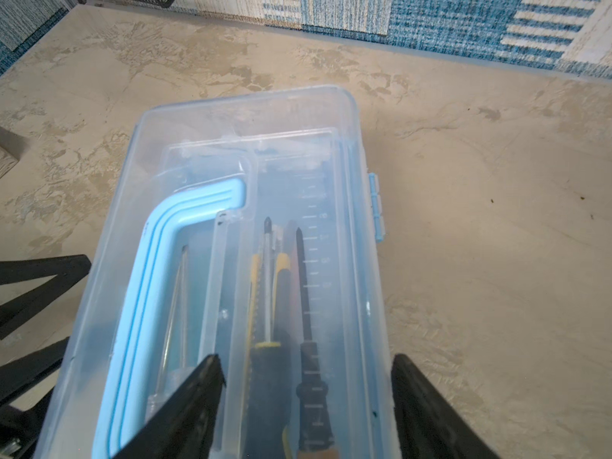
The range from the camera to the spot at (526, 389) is 190mm.
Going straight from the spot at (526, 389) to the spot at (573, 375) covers 36mm.
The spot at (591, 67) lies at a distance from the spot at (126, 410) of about 520mm.
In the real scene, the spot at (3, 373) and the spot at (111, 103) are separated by 366mm, point to point.
